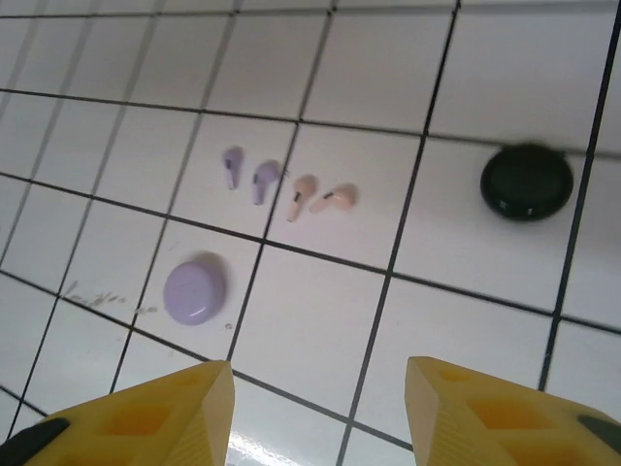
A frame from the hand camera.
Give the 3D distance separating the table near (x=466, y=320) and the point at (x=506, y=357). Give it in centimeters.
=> about 3.0 centimeters
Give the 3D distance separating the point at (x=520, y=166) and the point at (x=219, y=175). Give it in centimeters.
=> about 22.5 centimeters
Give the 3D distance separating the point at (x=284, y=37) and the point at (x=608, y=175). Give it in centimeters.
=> about 26.3 centimeters
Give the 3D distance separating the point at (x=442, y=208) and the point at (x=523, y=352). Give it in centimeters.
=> about 10.0 centimeters
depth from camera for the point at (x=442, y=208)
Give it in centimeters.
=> about 25.5 centimeters
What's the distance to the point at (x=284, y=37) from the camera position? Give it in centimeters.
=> about 33.0 centimeters
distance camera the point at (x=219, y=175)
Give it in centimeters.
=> about 32.5 centimeters
